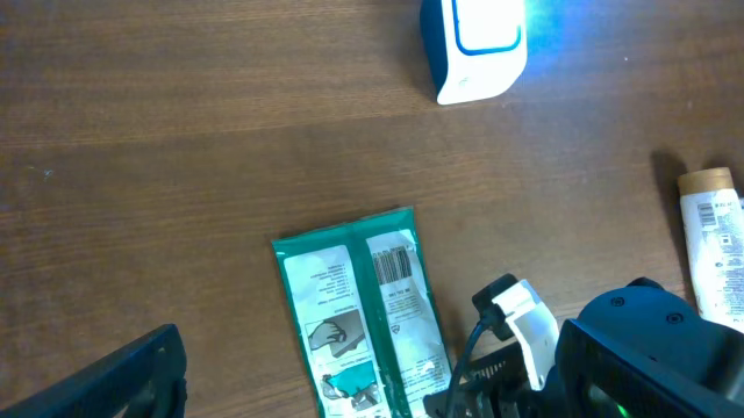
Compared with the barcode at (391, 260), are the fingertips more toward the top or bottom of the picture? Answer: Bottom
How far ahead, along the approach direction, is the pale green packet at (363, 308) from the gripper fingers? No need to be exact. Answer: ~21 cm
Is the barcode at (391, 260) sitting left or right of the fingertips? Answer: Right
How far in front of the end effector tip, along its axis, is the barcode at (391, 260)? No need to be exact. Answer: ~24 cm
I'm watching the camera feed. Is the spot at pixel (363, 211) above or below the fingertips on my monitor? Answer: Above
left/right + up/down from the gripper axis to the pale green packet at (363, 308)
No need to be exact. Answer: Left: 1 cm / down: 17 cm
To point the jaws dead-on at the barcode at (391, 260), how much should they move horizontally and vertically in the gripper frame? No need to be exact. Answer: Right: 2 cm / down: 14 cm
